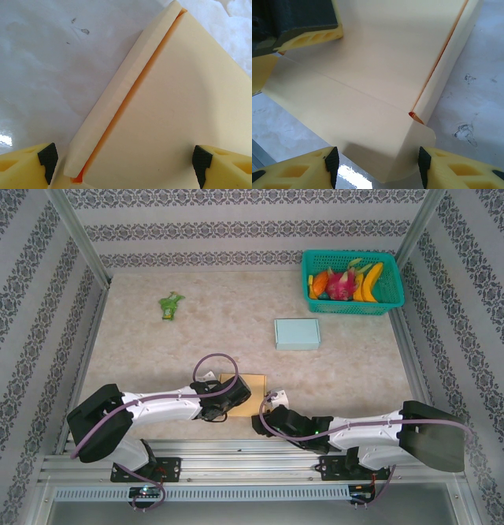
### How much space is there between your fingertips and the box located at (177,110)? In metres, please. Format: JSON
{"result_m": 0.040}

